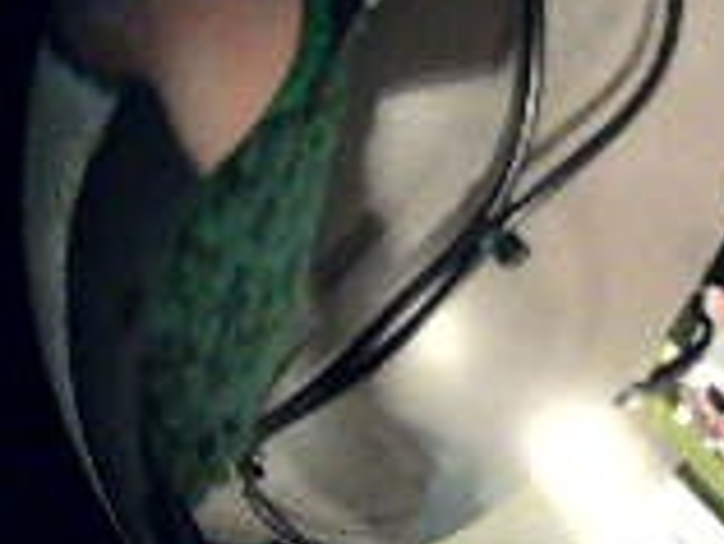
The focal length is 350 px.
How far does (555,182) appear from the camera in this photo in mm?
70

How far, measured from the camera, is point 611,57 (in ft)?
0.203

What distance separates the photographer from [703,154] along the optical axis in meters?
0.076

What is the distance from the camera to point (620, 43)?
0.195 ft

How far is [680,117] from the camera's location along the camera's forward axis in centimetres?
6.9

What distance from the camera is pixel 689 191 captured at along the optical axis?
8.6 cm

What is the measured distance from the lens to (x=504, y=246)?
0.256ft

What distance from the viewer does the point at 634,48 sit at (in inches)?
2.33

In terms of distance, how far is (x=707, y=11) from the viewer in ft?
0.152
